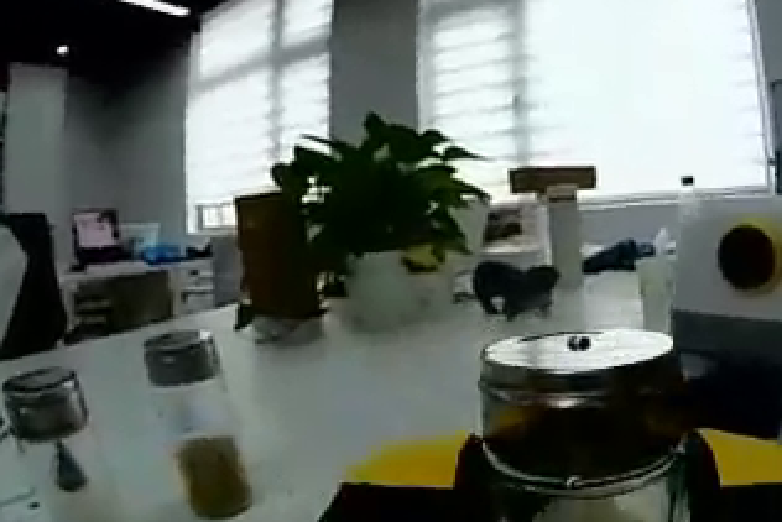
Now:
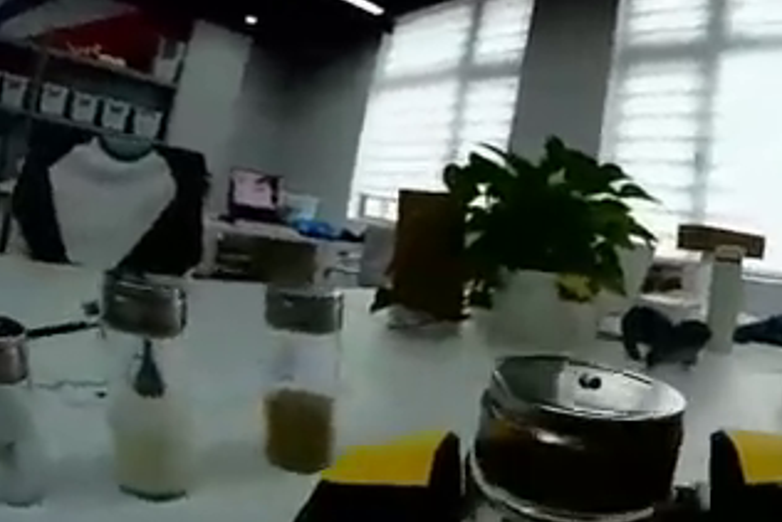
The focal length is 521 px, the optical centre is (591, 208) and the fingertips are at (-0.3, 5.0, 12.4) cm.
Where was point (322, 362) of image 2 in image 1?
[214, 405]
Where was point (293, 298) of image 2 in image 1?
[171, 352]
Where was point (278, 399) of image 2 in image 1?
[186, 452]
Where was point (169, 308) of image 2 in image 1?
[69, 403]
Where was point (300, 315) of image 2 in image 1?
[183, 369]
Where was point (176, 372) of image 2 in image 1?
[91, 456]
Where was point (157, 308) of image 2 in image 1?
[59, 408]
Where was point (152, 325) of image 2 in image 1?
[61, 427]
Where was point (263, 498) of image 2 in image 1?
out of view
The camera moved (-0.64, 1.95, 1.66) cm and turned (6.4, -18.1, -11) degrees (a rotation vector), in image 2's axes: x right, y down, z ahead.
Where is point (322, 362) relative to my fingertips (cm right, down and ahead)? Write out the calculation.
Match in image 1: (214, 405)
Lens distortion: too large to triangulate
Depth by eye ≈ 29.2 cm
Right of the camera ≈ -17.2 cm
Down from the camera ≈ 9.9 cm
From the fingertips = (right, down, depth) - fingertips = (-17.2, 9.9, 29.2) - (-0.3, 5.0, 12.4) = (-16.9, 4.9, 16.8) cm
Between the fingers? no
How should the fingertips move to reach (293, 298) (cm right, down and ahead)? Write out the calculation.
Match in image 1: (171, 352)
Lens distortion: too large to triangulate
Depth by eye ≈ 28.2 cm
Right of the camera ≈ -18.5 cm
Down from the camera ≈ 5.6 cm
From the fingertips = (right, down, depth) - fingertips = (-18.5, 5.6, 28.2) - (-0.3, 5.0, 12.4) = (-18.2, 0.6, 15.8) cm
Between the fingers? no
